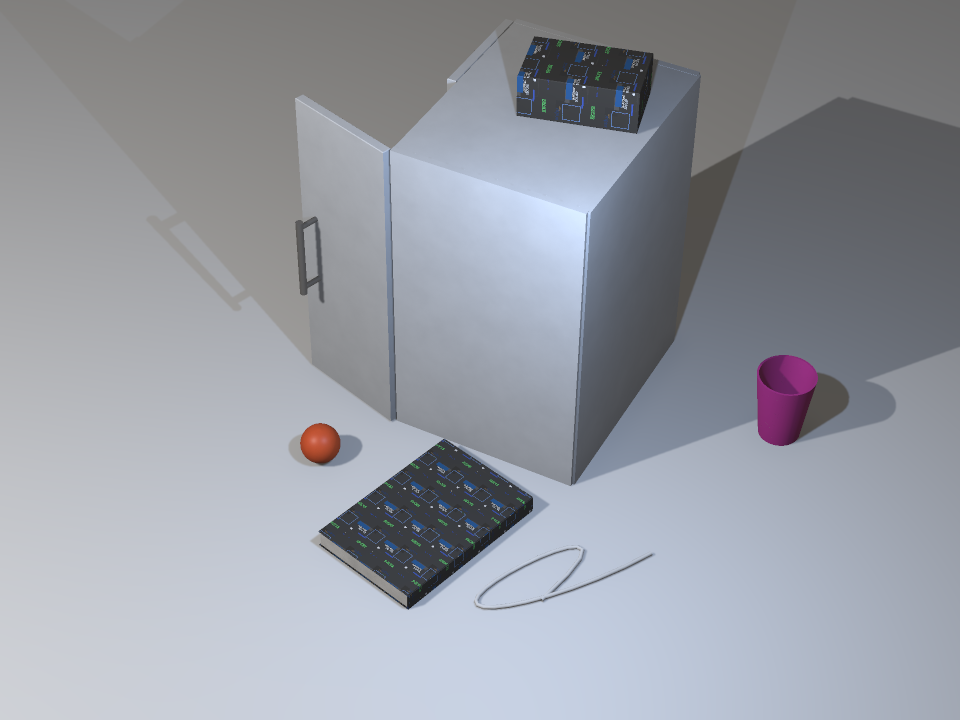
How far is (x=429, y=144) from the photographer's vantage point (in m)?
2.520

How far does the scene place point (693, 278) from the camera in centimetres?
307.5

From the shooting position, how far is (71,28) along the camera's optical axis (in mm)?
3595

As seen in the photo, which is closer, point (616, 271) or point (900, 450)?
point (616, 271)

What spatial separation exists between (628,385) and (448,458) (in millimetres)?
289

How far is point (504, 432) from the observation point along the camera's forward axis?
273.1 centimetres

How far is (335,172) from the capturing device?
8.566 ft

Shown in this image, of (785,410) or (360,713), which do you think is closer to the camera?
(360,713)

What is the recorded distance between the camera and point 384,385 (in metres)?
2.787

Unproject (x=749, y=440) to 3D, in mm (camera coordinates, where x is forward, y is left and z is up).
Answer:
(2804, -386, -115)

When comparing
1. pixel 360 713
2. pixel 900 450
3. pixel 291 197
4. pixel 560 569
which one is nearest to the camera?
pixel 360 713

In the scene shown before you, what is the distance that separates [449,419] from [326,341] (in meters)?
0.225

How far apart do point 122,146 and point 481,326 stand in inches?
38.54

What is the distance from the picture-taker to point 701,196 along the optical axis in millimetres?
3233

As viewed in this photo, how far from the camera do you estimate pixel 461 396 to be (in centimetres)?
272.9

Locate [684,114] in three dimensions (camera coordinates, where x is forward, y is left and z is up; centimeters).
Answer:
(263.6, -27.5, 33.0)

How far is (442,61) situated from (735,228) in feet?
2.231
